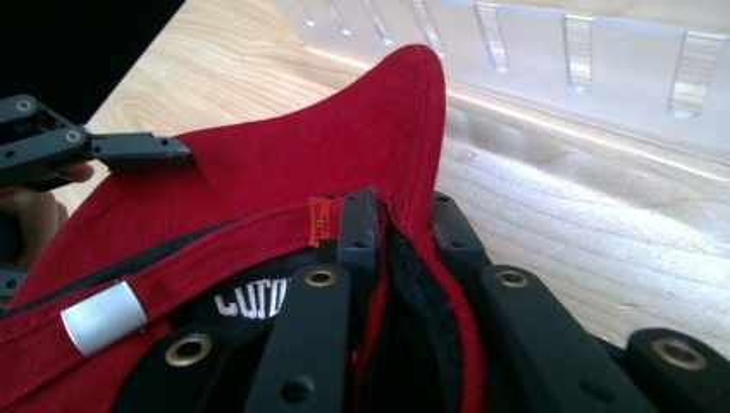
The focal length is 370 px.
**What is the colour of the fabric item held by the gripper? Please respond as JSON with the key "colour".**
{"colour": "red"}

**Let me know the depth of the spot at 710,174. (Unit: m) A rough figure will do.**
0.16

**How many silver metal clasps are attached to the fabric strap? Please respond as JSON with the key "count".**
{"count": 1}

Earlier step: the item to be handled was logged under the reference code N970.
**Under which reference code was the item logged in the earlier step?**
N970

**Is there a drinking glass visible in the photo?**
No, there is not.

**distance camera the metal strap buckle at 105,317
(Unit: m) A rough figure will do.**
0.14

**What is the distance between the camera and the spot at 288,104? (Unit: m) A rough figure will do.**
0.29

